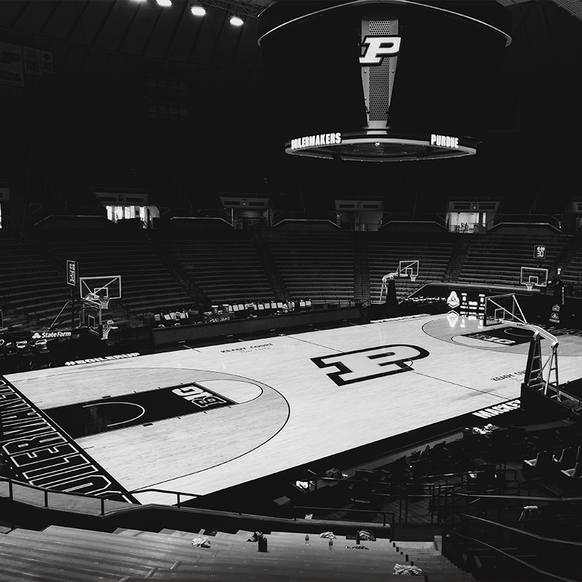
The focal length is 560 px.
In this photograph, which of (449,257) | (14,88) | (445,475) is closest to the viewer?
(445,475)

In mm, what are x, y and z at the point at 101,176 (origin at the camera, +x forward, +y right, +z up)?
(35219, -11946, 7223)

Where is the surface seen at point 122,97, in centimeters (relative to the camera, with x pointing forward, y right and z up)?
(3475, -1048, 1201)

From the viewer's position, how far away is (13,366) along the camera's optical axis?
1822 cm

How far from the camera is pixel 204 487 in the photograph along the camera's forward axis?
1059 centimetres

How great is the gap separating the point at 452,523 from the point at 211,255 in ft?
87.1

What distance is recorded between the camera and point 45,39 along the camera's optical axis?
28.8m

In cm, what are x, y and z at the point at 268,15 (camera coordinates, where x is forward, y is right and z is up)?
(1853, -76, 913)

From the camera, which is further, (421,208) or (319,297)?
(421,208)

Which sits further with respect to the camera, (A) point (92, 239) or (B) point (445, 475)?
(A) point (92, 239)

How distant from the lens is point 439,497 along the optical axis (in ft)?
29.1

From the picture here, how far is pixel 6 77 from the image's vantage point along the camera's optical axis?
28000 mm

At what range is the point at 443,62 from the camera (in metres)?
18.2

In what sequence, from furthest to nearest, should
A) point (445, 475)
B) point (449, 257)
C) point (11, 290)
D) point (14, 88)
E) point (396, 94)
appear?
point (449, 257), point (14, 88), point (11, 290), point (396, 94), point (445, 475)

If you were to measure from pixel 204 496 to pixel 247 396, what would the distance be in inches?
264

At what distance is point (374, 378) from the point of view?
1791 centimetres

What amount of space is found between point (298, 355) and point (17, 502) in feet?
43.3

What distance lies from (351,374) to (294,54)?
429 inches

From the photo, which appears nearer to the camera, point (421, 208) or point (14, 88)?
point (14, 88)

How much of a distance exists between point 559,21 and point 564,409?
25362 millimetres

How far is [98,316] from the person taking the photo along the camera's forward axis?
22016mm

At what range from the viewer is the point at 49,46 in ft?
97.0

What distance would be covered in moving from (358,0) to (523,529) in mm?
14871
